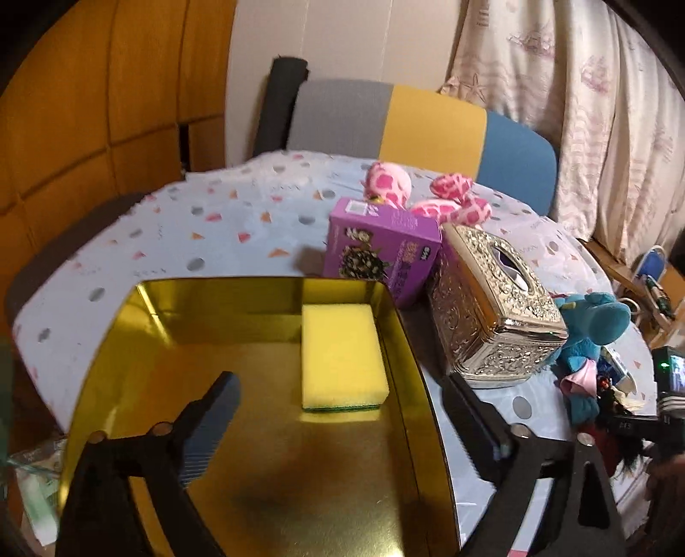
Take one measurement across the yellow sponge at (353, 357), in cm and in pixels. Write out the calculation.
Physical span ~ 6.8 cm
Endpoints: (301, 358), (382, 357)
Span in pixels = sqrt((382 - 301)**2 + (358 - 357)**2) = 81 px
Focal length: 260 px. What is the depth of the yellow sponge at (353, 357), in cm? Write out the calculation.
Depth = focal length * physical span / span in pixels = 260 * 6.8 / 81 = 21.8 cm
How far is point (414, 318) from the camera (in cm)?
30.3
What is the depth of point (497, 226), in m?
0.567
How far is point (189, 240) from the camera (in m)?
0.381
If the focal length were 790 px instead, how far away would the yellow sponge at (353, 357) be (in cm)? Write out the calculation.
Depth = focal length * physical span / span in pixels = 790 * 6.8 / 81 = 66.3 cm
